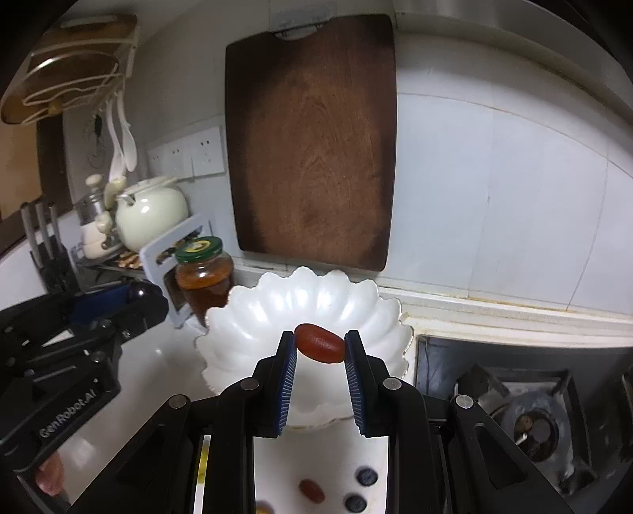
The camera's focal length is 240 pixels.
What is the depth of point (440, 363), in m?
0.31
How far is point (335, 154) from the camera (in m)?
0.30
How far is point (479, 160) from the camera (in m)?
0.26
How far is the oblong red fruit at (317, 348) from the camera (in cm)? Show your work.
Real span ≈ 1.7 cm
Opposite edges: (313, 360), (325, 329)
Apparent span = √((325 - 313)² + (360 - 329)²) = 33 px
Distance from the camera = focal length · real span / apparent span = 240 · 1.7 / 33 = 12.4 cm
